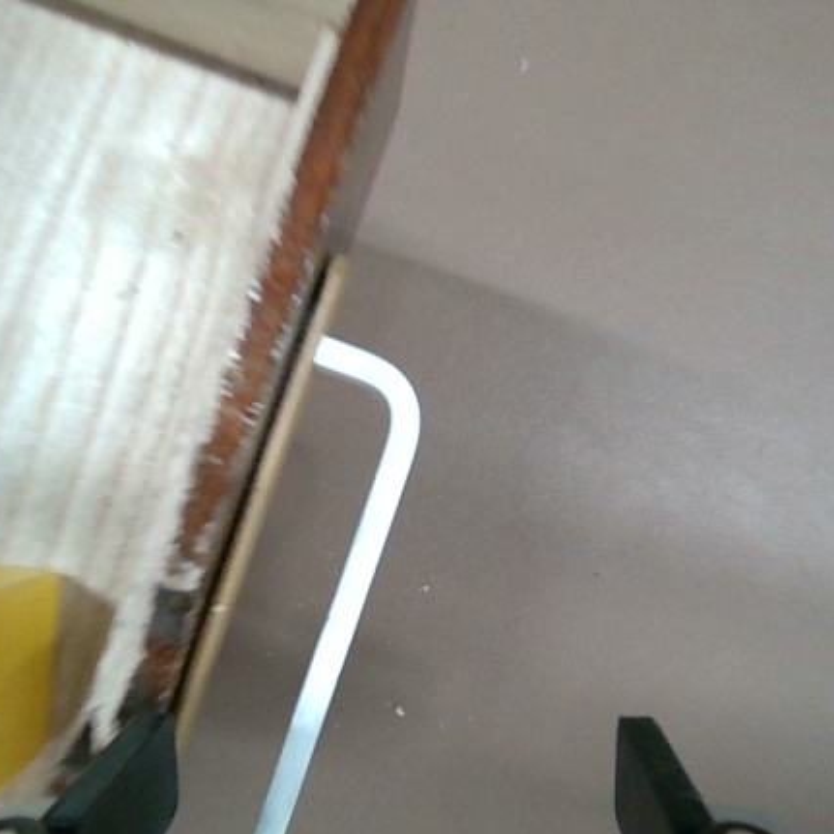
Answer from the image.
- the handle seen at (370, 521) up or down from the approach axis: up
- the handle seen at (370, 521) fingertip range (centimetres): 17.1
